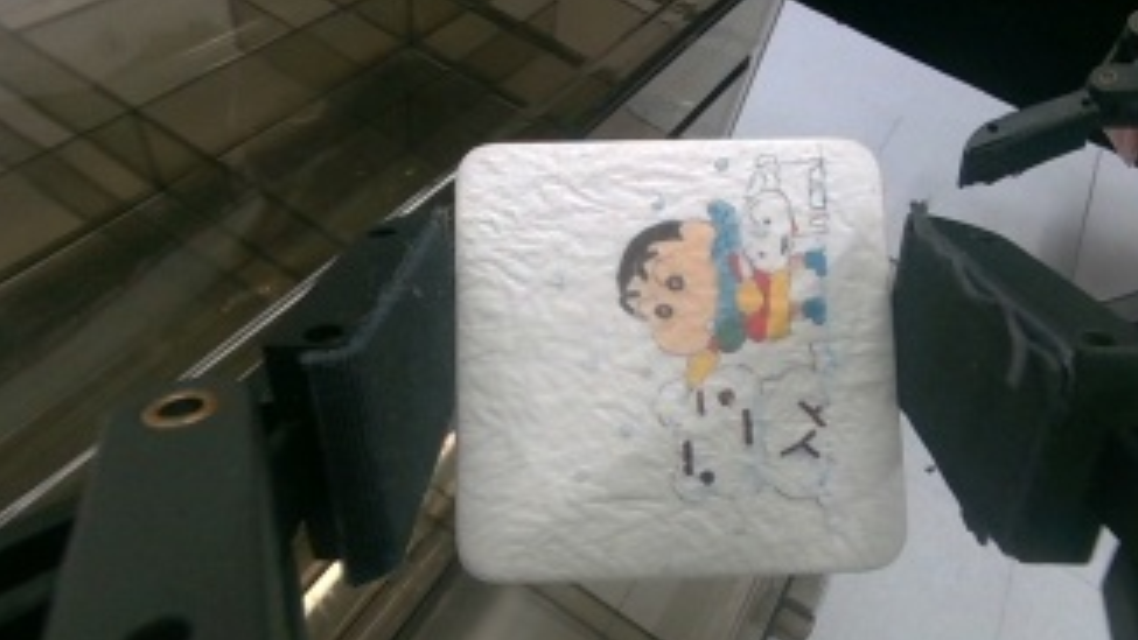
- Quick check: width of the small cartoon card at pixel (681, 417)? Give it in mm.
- ~54 millimeters
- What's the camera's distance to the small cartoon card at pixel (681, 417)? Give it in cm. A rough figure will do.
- ~9 centimeters
